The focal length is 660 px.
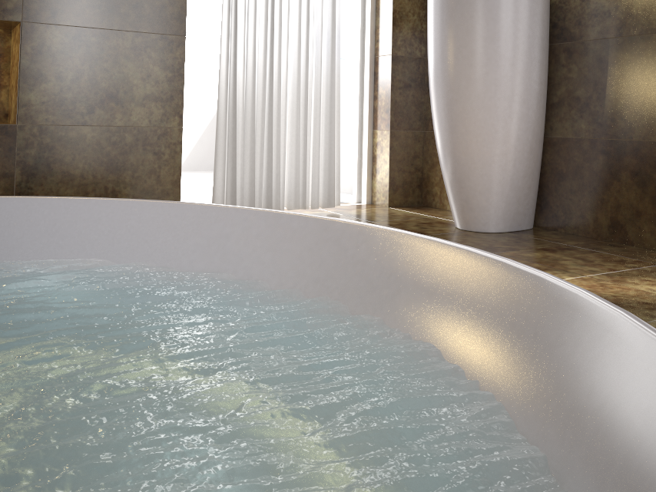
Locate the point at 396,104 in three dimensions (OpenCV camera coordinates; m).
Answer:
(0.32, -0.65, 3.06)

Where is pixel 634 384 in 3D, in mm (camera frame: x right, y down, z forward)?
(268, 117, 624)

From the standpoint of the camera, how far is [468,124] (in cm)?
234

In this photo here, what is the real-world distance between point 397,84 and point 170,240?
188 centimetres

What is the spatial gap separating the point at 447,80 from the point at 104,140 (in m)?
1.27

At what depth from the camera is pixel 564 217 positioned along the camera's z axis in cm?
252

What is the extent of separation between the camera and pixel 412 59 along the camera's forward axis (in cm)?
306

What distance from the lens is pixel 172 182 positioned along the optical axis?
101 inches

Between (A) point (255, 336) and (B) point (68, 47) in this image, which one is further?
(B) point (68, 47)

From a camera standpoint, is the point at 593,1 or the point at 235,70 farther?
the point at 235,70

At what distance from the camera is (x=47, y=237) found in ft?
4.80

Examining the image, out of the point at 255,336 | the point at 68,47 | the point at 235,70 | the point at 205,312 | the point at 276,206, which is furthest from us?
the point at 276,206

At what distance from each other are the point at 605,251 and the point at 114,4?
1906 millimetres

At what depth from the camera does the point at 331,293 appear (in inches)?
47.7

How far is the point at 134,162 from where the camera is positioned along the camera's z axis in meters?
2.48

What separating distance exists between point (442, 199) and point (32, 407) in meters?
2.51

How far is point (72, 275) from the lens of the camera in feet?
4.29

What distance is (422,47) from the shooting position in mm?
3077

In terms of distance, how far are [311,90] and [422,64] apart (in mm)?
651

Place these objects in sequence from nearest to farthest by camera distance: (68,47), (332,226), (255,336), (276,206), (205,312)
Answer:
(255,336), (205,312), (332,226), (68,47), (276,206)

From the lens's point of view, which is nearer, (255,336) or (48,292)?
(255,336)

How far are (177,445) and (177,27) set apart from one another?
6.82ft

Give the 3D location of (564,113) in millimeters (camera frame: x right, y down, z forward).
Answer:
(891, -489, 2454)
